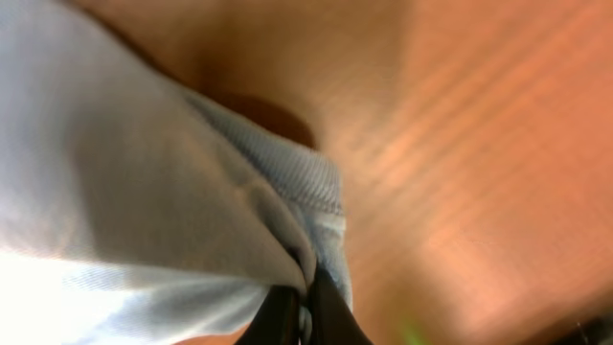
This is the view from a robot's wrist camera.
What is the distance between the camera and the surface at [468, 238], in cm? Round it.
Estimated at 15 centimetres.
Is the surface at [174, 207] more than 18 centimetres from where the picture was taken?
No
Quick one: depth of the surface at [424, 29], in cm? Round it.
I'd estimate 10 centimetres.
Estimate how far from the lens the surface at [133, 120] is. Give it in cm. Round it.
It's roughly 9 centimetres from the lens.
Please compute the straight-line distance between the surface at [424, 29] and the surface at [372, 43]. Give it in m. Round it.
It's about 0.02 metres.
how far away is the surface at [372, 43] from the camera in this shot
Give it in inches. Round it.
The depth is 4 inches.
